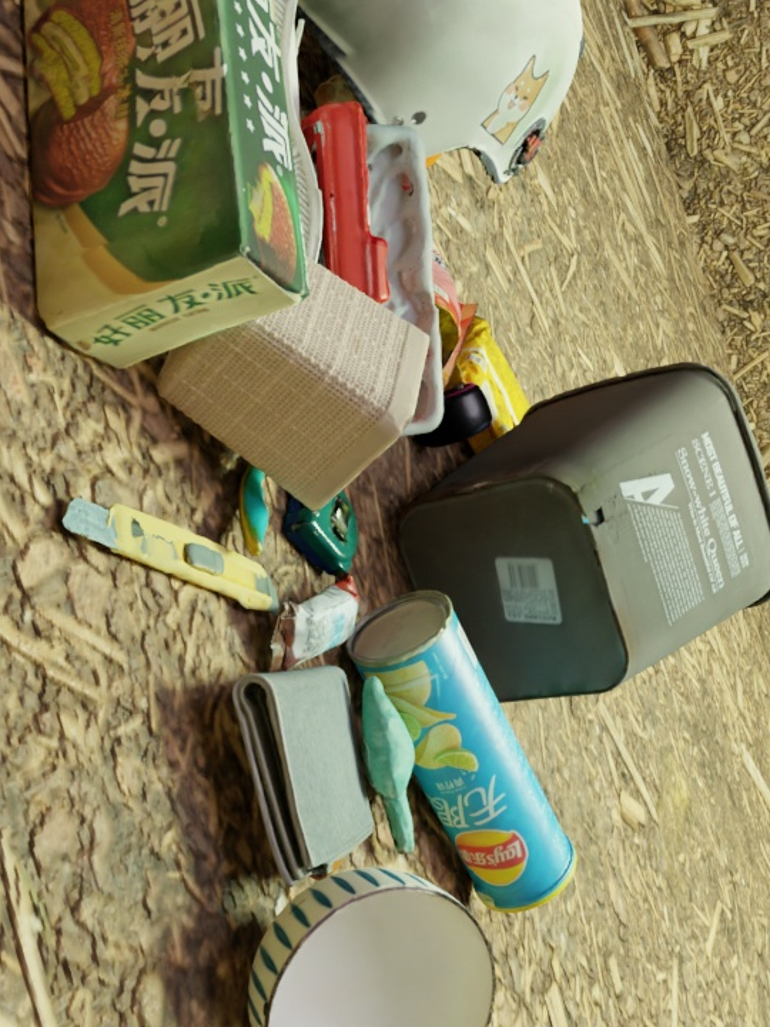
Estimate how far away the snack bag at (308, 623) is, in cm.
73.6
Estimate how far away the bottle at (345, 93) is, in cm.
101.3
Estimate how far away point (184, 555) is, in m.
0.64
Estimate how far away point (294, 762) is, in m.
0.65
